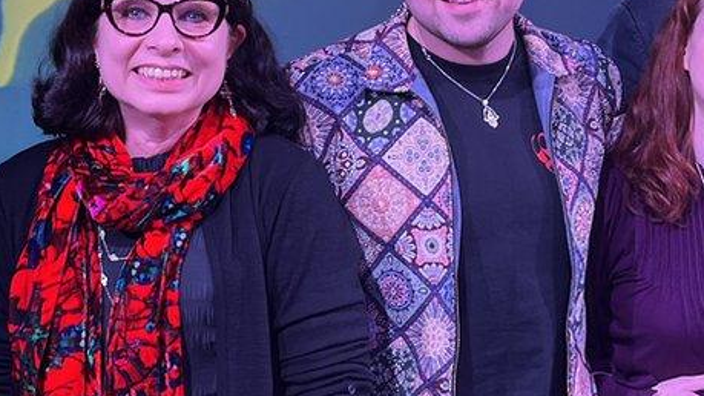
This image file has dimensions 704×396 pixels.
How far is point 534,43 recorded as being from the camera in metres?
2.36

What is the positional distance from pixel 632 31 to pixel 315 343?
4.94 ft

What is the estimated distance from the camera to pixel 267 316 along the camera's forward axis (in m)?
1.89

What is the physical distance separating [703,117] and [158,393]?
1.11m

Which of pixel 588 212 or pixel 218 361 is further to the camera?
pixel 588 212

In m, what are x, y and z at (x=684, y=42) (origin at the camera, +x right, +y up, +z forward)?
(0.61, 0.29, 2.39)

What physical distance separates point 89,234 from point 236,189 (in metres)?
0.22

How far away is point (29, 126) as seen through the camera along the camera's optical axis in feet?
11.9

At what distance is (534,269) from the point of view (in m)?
2.23

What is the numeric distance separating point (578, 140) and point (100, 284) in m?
0.89

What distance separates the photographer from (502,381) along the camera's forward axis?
2.20m

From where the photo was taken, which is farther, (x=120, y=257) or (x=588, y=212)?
(x=588, y=212)

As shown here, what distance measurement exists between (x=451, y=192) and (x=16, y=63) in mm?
1798

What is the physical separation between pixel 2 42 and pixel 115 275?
183 cm

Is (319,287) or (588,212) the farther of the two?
(588,212)

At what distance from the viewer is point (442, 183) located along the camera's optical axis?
2181mm

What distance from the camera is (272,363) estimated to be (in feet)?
6.29

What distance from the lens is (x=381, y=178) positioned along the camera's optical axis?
2176 mm

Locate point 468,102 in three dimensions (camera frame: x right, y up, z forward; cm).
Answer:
(20, 17, 228)

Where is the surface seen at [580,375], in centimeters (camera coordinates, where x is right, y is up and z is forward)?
(39, -30, 223)

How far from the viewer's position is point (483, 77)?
231 centimetres
